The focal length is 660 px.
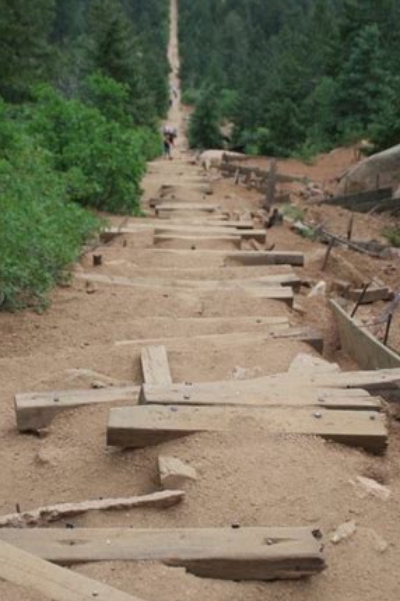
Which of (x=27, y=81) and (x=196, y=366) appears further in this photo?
(x=27, y=81)

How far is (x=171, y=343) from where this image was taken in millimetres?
5060

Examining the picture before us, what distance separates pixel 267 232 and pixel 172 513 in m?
8.75

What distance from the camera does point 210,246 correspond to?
9455mm

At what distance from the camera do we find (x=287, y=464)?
3111 millimetres

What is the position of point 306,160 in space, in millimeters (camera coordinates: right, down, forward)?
(5010, -6585, 31412)

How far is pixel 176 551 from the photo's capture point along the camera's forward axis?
2.44 metres

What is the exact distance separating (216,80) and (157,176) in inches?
2199

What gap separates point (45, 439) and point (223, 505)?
1358 millimetres

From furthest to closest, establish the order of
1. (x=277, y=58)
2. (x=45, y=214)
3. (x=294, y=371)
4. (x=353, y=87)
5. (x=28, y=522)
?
(x=277, y=58)
(x=353, y=87)
(x=45, y=214)
(x=294, y=371)
(x=28, y=522)

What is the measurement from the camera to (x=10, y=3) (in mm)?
16601

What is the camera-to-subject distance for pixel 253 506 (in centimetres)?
284

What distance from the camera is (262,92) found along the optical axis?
141ft

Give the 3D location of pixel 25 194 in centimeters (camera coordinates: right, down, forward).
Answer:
(-201, -122, 756)

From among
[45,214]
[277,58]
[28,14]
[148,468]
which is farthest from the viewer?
[277,58]

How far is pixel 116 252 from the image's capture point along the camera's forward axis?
340 inches

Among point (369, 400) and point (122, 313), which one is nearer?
point (369, 400)

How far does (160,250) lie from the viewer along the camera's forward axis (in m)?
8.74

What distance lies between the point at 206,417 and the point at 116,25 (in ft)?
100

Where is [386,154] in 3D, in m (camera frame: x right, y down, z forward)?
(5.59, -4.37, 20.14)

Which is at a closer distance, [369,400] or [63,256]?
[369,400]

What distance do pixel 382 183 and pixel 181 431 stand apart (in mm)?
17781

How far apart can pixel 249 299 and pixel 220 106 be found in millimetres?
44798
